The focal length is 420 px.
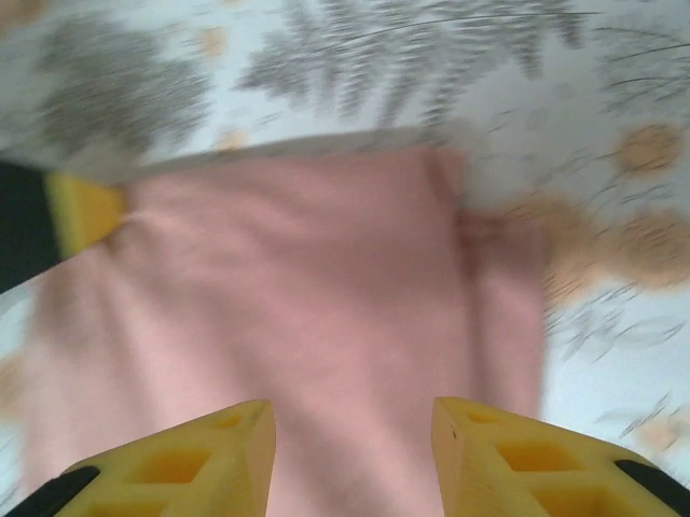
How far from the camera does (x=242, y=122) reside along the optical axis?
213mm

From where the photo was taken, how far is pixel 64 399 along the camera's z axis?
0.232m

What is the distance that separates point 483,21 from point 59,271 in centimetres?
25.4

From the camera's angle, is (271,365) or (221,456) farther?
(271,365)

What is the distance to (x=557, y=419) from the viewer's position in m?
0.162

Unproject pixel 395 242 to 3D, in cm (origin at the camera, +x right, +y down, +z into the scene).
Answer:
(2.1, -0.7, 18.5)

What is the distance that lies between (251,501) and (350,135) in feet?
0.521

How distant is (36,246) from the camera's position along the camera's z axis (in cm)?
16.3

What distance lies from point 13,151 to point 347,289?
23.3 centimetres

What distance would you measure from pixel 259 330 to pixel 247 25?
156mm

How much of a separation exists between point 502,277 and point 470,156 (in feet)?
0.174

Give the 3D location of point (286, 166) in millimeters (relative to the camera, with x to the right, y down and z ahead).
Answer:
(-30, -44, 204)

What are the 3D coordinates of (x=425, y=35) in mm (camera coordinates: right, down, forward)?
(35, -101, 190)

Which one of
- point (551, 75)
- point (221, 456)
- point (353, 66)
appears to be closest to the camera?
point (221, 456)

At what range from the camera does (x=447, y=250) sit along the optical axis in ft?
0.585

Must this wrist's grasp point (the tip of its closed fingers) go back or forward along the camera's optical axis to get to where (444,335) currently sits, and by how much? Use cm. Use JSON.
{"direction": "forward", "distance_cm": 8.3}

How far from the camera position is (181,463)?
7.2cm

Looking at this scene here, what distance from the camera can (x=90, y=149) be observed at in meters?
0.241

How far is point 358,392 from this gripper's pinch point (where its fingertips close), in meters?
0.092

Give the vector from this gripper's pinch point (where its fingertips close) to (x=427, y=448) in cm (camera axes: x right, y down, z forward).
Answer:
(3.1, 4.3, 7.9)

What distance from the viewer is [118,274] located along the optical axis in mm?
223

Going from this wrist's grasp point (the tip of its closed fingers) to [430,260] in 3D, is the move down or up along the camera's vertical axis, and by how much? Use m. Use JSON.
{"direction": "up", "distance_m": 0.035}

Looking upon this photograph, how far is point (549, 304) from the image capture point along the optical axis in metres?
0.166

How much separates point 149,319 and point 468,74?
193 millimetres

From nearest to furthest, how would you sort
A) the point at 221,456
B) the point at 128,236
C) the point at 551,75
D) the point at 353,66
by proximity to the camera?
the point at 221,456 < the point at 551,75 < the point at 353,66 < the point at 128,236

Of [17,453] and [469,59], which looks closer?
[469,59]

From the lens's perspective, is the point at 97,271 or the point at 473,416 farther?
the point at 97,271
